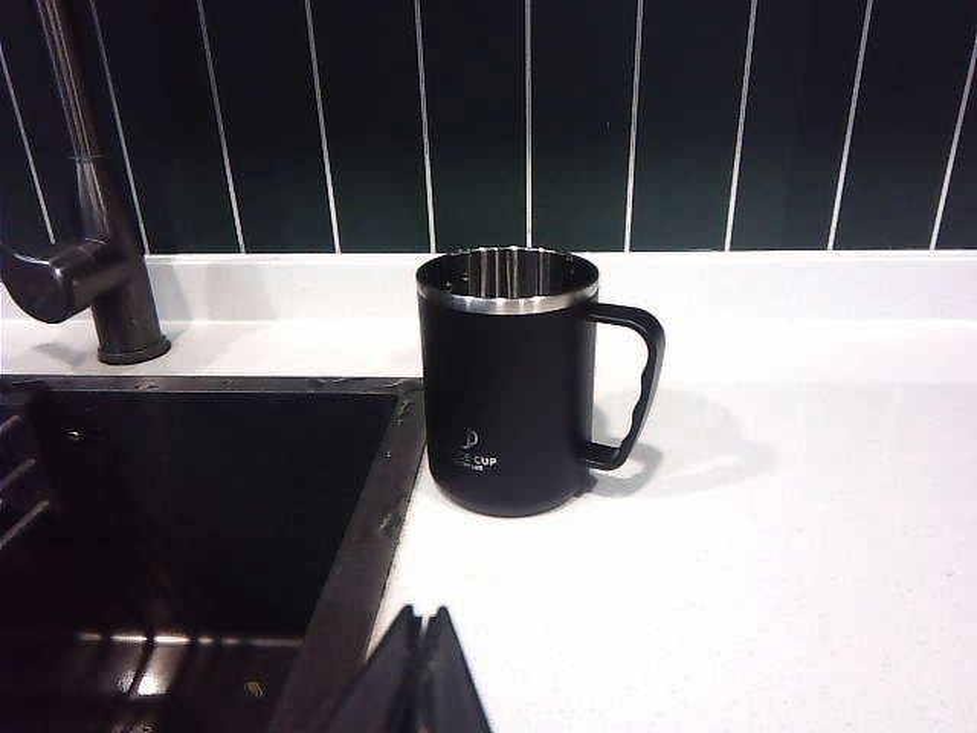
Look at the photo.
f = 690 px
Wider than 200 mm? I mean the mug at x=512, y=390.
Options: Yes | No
No
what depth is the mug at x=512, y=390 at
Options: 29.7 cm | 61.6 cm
29.7 cm
